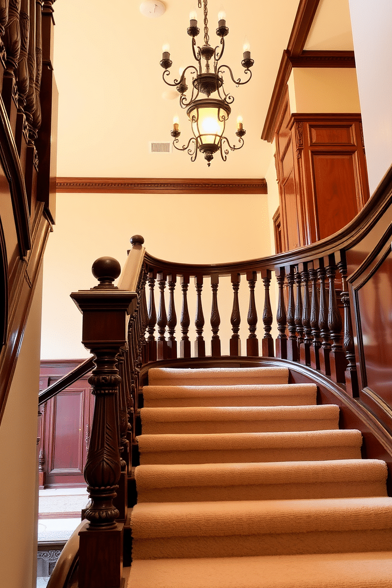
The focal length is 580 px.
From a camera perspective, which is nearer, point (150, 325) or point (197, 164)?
point (150, 325)

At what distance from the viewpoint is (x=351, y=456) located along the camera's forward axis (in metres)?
2.81

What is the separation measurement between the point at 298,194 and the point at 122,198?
373 centimetres

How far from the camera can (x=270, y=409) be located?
10.1 ft

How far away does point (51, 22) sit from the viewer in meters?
2.05

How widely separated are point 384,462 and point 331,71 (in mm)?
4462

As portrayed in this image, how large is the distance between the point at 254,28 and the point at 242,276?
4143mm

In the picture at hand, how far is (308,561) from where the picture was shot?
6.82ft

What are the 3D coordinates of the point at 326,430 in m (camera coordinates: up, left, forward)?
(-0.67, -0.64, 2.91)

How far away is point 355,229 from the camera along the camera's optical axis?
9.80ft

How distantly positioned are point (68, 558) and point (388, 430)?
4.76ft

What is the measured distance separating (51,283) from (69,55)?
142 inches

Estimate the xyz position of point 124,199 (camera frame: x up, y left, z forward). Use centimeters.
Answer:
(144, 109, 884)

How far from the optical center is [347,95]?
5.83 meters

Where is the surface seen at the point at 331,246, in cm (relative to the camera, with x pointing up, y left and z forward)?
(27, -77, 328)

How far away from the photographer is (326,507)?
2.26 metres

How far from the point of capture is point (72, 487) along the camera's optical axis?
7564 mm

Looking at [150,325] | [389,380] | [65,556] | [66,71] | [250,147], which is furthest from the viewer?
[250,147]

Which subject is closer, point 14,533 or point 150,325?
point 14,533

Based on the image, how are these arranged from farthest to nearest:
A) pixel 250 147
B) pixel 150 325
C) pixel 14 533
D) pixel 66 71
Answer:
pixel 250 147, pixel 66 71, pixel 150 325, pixel 14 533

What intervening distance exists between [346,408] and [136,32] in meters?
4.08

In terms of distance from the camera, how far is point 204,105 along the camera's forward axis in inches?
144

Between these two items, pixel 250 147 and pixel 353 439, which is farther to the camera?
pixel 250 147
